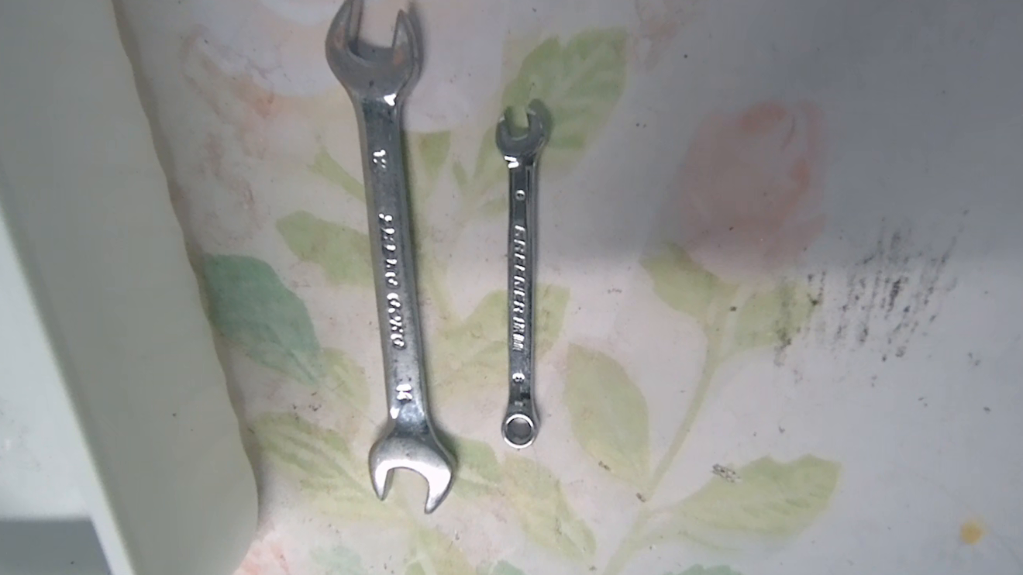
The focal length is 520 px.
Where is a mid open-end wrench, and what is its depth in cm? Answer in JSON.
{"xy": [377, 71], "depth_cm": 15.3}
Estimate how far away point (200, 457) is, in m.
0.157
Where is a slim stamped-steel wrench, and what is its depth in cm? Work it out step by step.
Location: (517, 146)
Edges: (510, 444), (522, 134)
Apparent size = √((522 − 510)² + (444 − 134)²) = 310 px
Real size ≈ 9.3 cm
Depth = focal length × real size / apparent size = 520 × 9.3 / 310 = 15.6 cm
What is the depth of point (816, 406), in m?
0.165
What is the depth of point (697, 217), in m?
0.156
